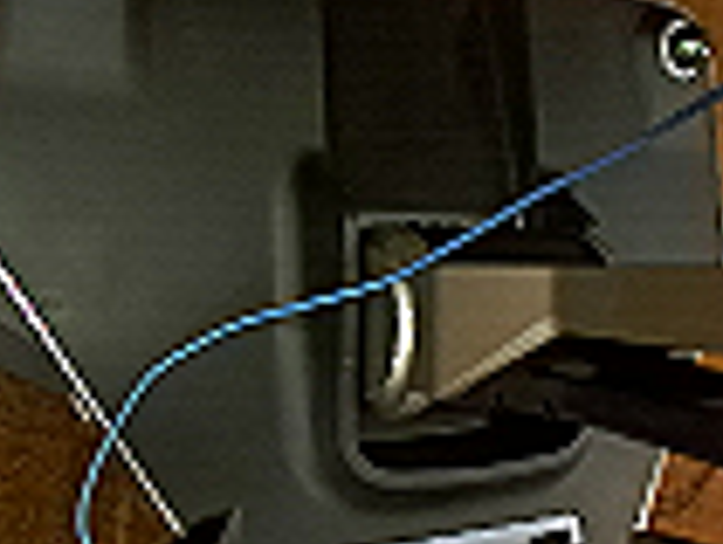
Depth to the point at (430, 10), please.
1. 21.5 inches
2. 91.3 inches
3. 10.4 inches
4. 44.3 inches
1
Guess how far the point at (10, 492) is from the lens.
1. 24.3 inches
2. 12.1 inches
1
In this picture, how far from the camera is the point at (237, 168)?
1. 8.8 inches
2. 4.8 inches
3. 2.6 inches
4. 16.4 inches
4
Need depth of the point at (368, 402) from the camera.
1. 40.9 inches
2. 15.4 inches
3. 25.1 inches
4. 9.4 inches
2
how far is it the point at (237, 168) to the point at (258, 540)
1. 4.5 inches
2. 19.9 inches
3. 9.5 inches
4. 2.1 inches
3
Along the viewing direction, how far away is the point at (540, 3)?
1. 88.8 inches
2. 10.5 inches
3. 21.4 inches
4. 43.6 inches
3
